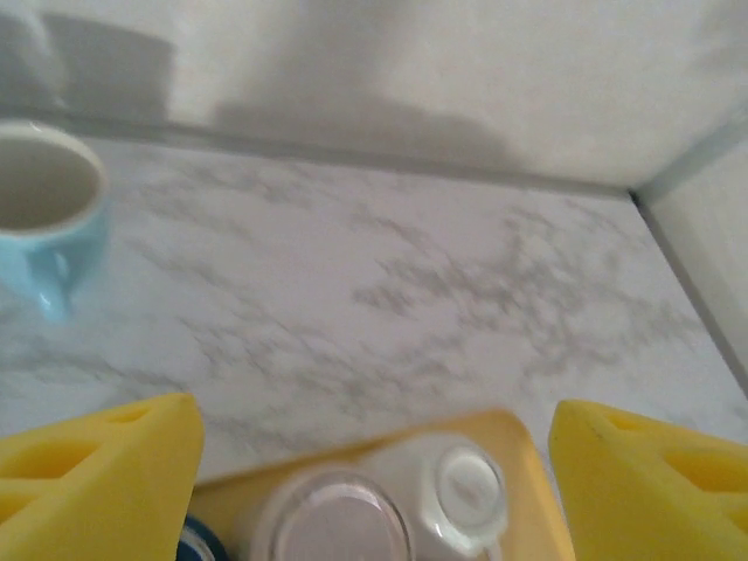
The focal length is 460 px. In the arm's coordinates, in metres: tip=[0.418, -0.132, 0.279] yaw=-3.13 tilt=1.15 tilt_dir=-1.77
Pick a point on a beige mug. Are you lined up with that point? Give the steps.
Beige mug: pixel (334, 520)
Where the gripper would land if it went straight down: (211, 525)
Error right in the image: about 0.045 m
Error up in the image: about -0.004 m
Image right, in the arm's axes = (cos(yaw), sin(yaw)) = (cos(-3.13), sin(-3.13)) = (-1.000, -0.012)
Image up, in the arm's axes = (-sin(yaw), cos(yaw)) = (0.012, -1.000)
Move = error right * image right + error up * image up = 0.045 * (-1.000, -0.012) + (-0.004) * (0.012, -1.000) = (-0.045, 0.003) m
Target = tip + move = (0.418, -0.132) + (-0.045, 0.003) = (0.373, -0.129) m
Distance to move = sqrt((-0.045)^2 + 0.003^2) = 0.045 m
Lined up (within 0.02 m)? 0.045 >= 0.02, so no
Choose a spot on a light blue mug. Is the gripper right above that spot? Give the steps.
Light blue mug: pixel (47, 205)
Where the gripper would land if it went straight down: (211, 525)
Error right in the image: about -0.150 m
Error up in the image: about 0.178 m
Image right, in the arm's axes = (cos(yaw), sin(yaw)) = (cos(-3.13), sin(-3.13)) = (-1.000, -0.012)
Image up, in the arm's axes = (-sin(yaw), cos(yaw)) = (0.012, -1.000)
Move = error right * image right + error up * image up = -0.150 * (-1.000, -0.012) + 0.178 * (0.012, -1.000) = (0.152, -0.176) m
Target = tip + move = (0.418, -0.132) + (0.152, -0.176) = (0.570, -0.308) m
Distance to move = sqrt(0.152^2 + (-0.176)^2) = 0.233 m
Lined up (within 0.02 m)? 0.233 >= 0.02, so no
